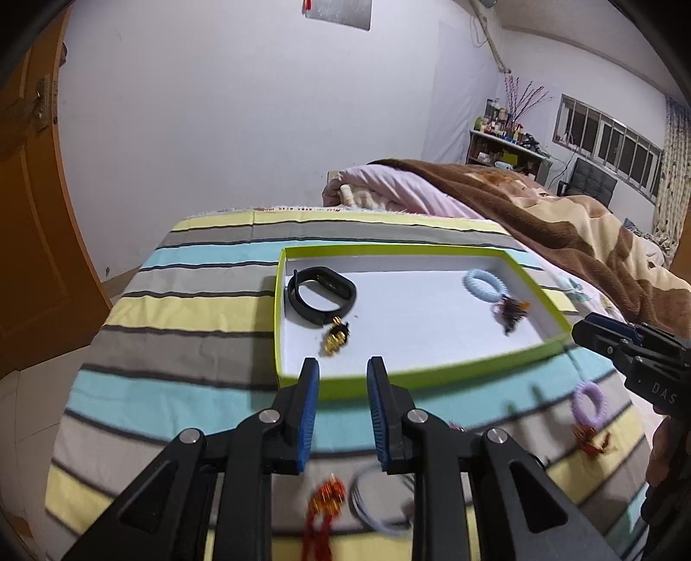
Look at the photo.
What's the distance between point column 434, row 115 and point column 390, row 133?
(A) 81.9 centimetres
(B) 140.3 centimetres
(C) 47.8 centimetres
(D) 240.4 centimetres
C
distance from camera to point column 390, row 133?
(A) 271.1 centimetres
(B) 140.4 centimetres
B
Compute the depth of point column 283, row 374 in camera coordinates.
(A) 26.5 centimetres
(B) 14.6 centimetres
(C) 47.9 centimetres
B
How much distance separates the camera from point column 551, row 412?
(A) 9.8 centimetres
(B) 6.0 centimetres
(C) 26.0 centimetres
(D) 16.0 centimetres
D
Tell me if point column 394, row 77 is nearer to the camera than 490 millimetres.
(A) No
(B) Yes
A
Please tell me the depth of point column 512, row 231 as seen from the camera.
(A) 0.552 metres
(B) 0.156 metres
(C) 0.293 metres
A
